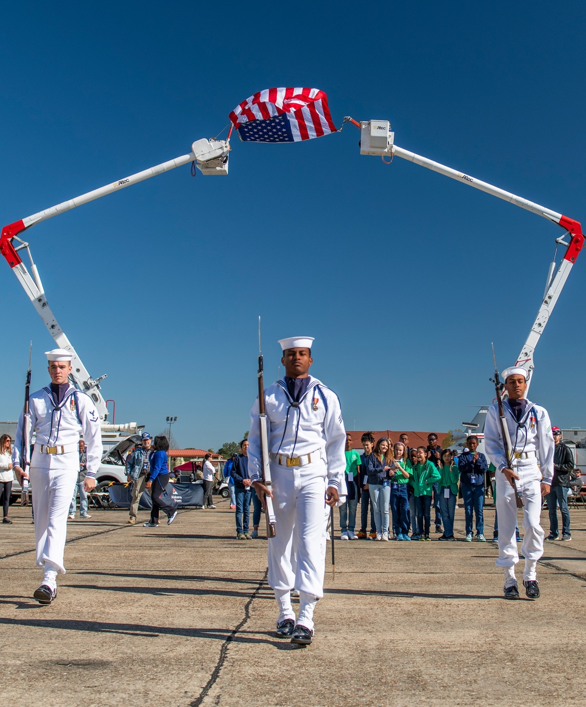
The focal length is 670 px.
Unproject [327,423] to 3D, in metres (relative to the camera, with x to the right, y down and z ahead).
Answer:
(0.25, 0.51, 4.89)

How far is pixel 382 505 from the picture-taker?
11771 mm

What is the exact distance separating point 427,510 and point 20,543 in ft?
22.6

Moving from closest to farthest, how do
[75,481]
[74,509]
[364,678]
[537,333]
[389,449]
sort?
[364,678]
[75,481]
[389,449]
[74,509]
[537,333]

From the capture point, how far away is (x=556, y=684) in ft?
11.4

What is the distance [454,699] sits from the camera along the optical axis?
10.7ft

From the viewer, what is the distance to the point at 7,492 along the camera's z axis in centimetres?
1482

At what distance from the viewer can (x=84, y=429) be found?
6295mm

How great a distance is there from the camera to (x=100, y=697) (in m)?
3.23

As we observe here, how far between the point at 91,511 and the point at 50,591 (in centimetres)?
1618

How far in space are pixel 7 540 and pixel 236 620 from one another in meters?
7.13

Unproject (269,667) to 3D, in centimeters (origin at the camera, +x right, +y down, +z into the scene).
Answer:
(-13, 177, 378)

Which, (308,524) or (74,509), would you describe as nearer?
(308,524)

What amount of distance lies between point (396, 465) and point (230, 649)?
26.0 feet

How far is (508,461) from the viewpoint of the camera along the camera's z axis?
20.8 ft

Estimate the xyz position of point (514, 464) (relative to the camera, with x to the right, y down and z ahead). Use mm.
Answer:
(2121, 1061, 6412)

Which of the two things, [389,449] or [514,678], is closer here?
[514,678]

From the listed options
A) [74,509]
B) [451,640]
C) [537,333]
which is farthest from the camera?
[537,333]

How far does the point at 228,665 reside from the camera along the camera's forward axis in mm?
3782

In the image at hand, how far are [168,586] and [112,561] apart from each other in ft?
6.66

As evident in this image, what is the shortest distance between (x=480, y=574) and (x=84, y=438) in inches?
184

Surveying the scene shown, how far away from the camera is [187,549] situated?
33.1 ft
